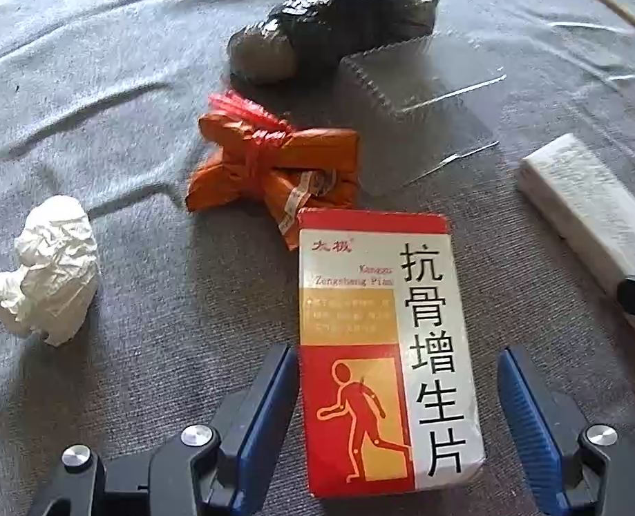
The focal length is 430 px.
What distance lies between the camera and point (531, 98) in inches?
8.72

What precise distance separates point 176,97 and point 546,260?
0.665 feet

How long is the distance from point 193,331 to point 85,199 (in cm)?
8.5

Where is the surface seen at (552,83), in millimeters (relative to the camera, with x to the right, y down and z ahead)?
(150, -116, 230)

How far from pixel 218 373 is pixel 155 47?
7.69 inches

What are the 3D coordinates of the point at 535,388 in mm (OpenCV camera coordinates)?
(49, 31, 85)

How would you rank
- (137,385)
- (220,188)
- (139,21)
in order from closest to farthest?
(137,385)
(220,188)
(139,21)

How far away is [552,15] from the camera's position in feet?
0.899

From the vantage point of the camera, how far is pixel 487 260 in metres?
0.173

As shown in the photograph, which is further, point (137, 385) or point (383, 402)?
point (137, 385)

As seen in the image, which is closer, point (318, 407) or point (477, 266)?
point (318, 407)

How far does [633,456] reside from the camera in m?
0.056

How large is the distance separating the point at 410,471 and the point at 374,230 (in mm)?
68

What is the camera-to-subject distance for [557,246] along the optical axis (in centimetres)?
17.7

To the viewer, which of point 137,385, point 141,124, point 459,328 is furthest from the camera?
point 141,124

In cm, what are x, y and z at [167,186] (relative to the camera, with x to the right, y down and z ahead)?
(-6.8, -3.1, 18.1)

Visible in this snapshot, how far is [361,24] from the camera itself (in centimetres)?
18.0

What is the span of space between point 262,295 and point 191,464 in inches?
3.71

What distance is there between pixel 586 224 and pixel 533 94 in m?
0.105

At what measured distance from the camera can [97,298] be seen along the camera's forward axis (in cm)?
15.9

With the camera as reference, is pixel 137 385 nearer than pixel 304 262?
No

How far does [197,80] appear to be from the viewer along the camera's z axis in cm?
21.2

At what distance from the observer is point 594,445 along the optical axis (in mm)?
62
